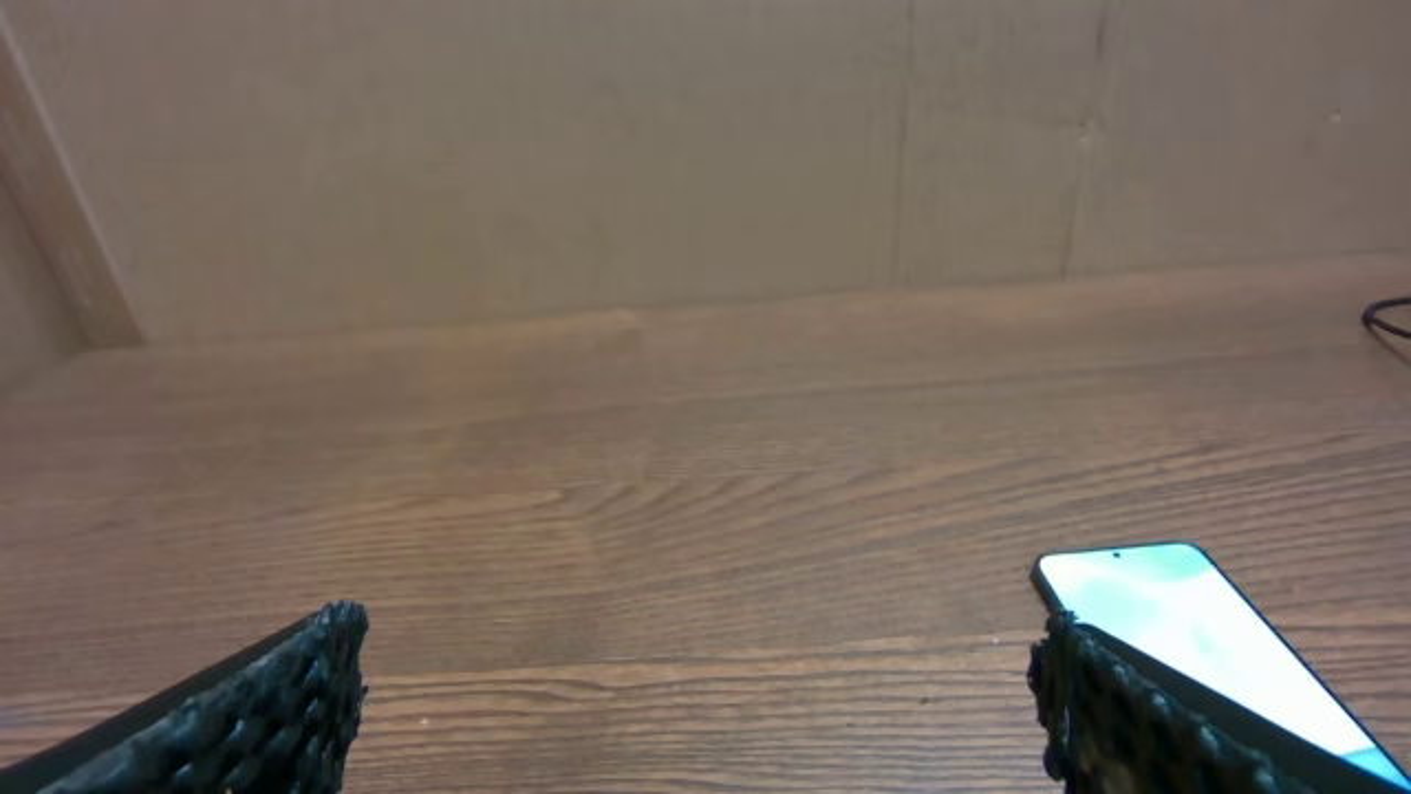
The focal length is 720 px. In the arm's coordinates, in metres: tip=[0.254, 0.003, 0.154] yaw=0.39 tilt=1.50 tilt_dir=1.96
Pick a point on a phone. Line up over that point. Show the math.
Phone: pixel (1154, 592)
Spot straight below the gripper: below the image
Error right in the image ≈ 0.179 m
Error up in the image ≈ 0.151 m
Image right, in the arm's axes = (cos(yaw), sin(yaw)) = (cos(0.39), sin(0.39)) = (0.925, 0.380)
Image up, in the arm's axes = (-sin(yaw), cos(yaw)) = (-0.380, 0.925)
Move = error right × image right + error up × image up = 0.179 × (0.925, 0.380) + 0.151 × (-0.380, 0.925) = (0.108, 0.208) m
Target = tip + move = (0.254, 0.003) + (0.108, 0.208) = (0.362, 0.211) m
Length of the move = √(0.108² + 0.208²) = 0.234 m
Lined up before the move (within 0.02 m)? 0.234 ≥ 0.02, so no
